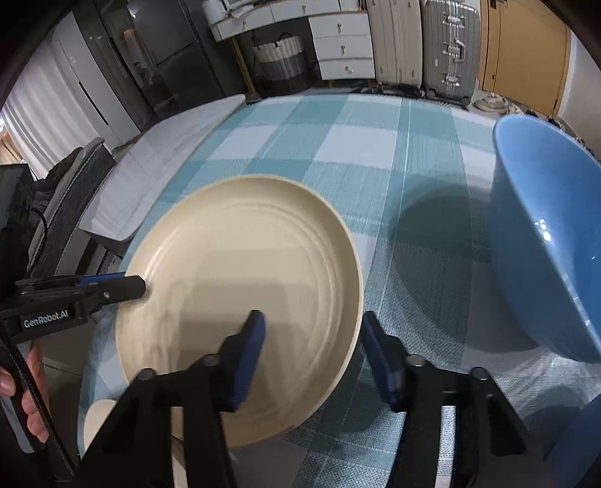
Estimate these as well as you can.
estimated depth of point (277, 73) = 1152 mm
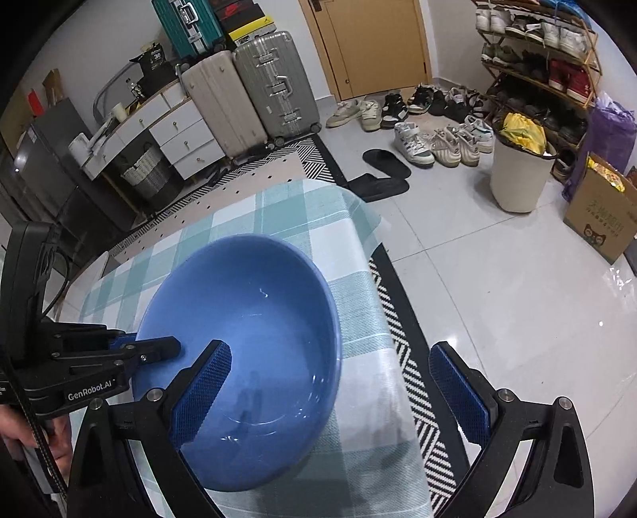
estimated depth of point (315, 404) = 159 mm
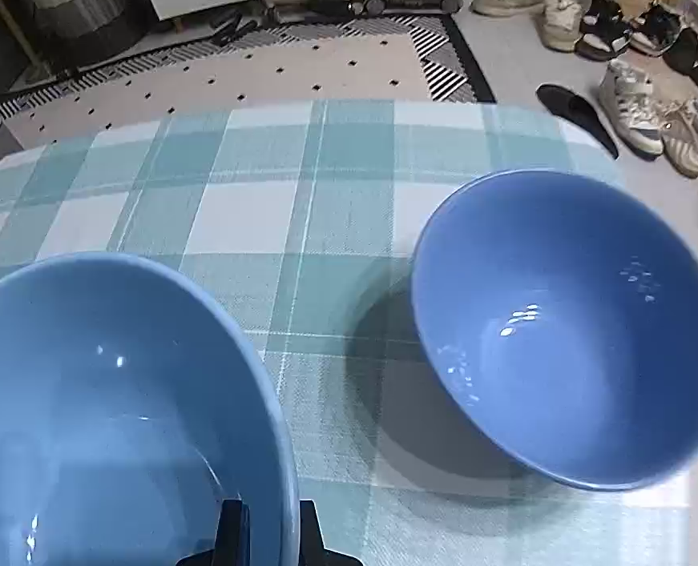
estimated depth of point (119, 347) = 163 mm
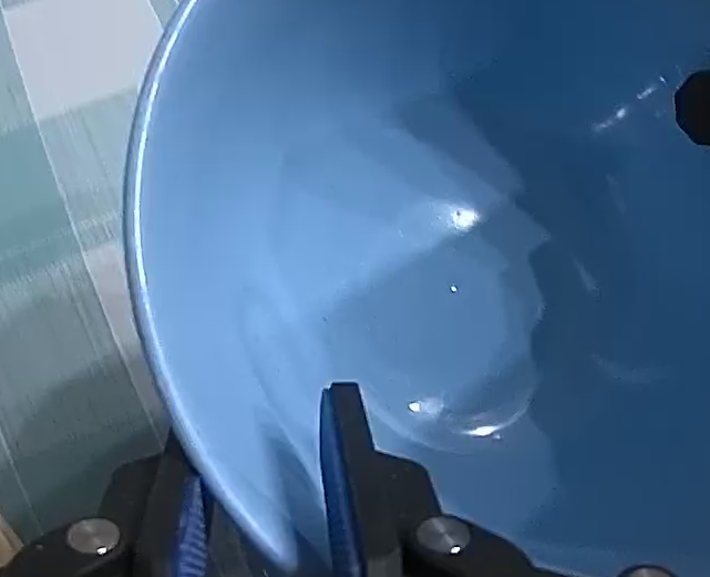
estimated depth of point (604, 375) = 186 mm
